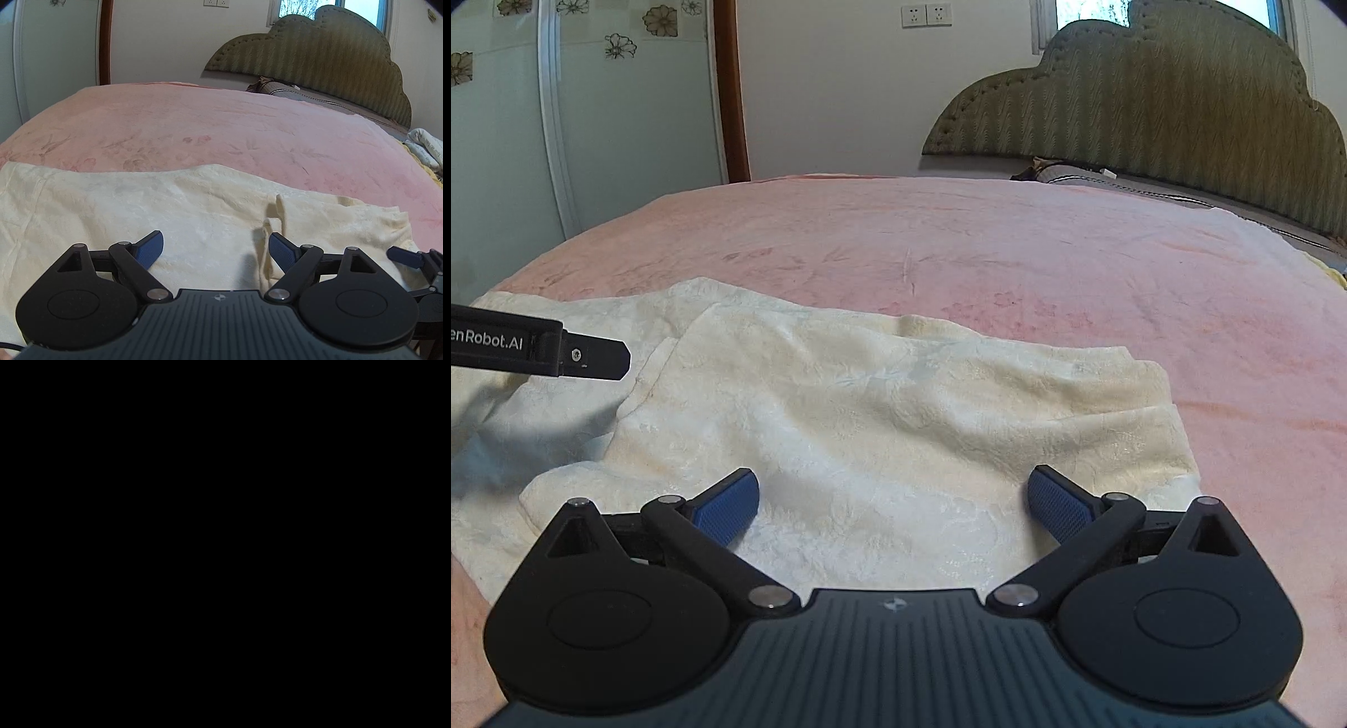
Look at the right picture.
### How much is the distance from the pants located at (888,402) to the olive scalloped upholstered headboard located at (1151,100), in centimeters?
143.5 cm

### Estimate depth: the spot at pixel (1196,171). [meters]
1.012 m

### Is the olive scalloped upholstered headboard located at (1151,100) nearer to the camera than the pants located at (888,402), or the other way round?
the pants

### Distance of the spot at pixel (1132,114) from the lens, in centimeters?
98.5 cm

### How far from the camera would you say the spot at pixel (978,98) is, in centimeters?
111.8 cm

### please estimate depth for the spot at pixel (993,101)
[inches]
43.8 in

